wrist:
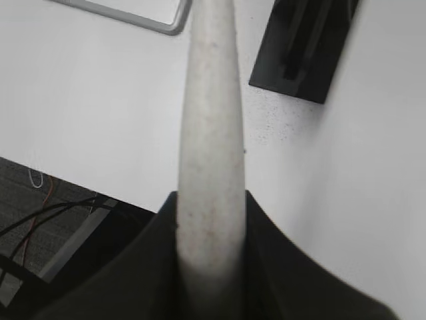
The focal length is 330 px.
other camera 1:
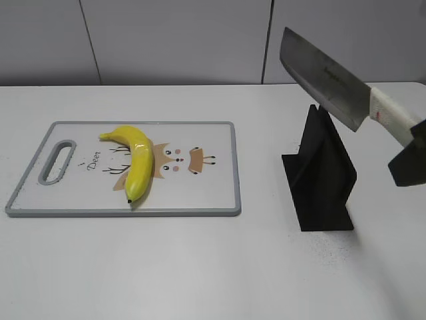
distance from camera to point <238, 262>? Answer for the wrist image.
0.083 metres

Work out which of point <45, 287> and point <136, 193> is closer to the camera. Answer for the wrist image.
Point <136, 193>

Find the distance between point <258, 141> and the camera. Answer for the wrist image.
0.336 metres

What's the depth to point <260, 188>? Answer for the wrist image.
0.336 metres

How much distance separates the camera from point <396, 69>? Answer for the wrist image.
0.313 metres

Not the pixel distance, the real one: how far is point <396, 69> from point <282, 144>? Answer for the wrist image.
0.127 metres

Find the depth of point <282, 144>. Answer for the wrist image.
0.332 metres

